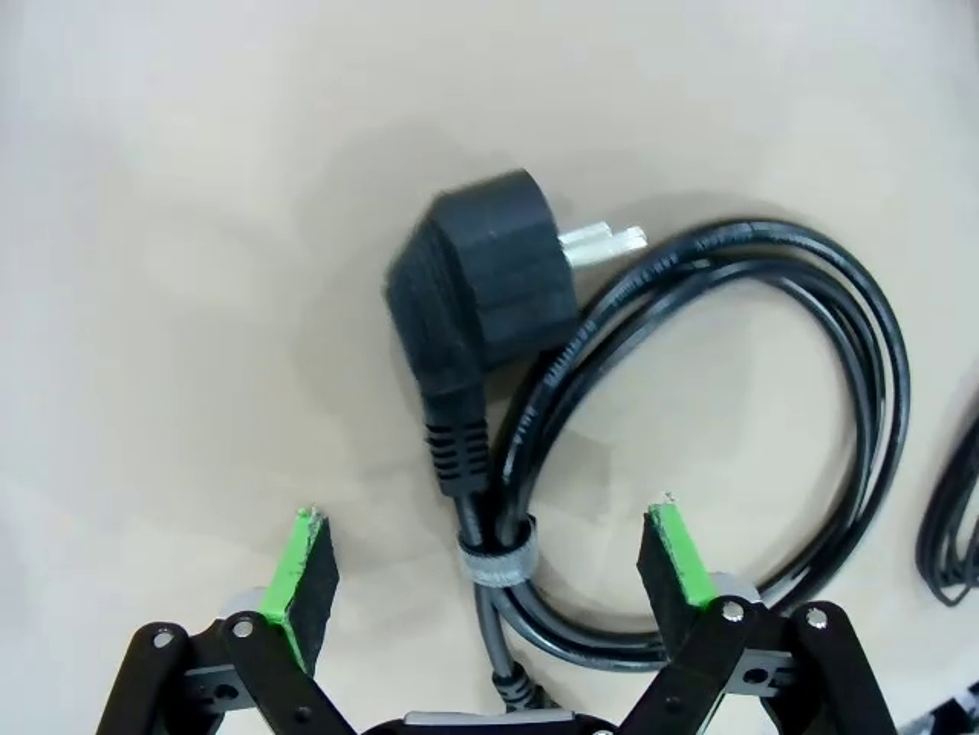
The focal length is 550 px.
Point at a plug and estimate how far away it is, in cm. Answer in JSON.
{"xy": [481, 284], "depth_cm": 10.0}
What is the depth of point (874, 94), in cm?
13.1
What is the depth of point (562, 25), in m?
0.114
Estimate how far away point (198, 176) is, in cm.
11.1
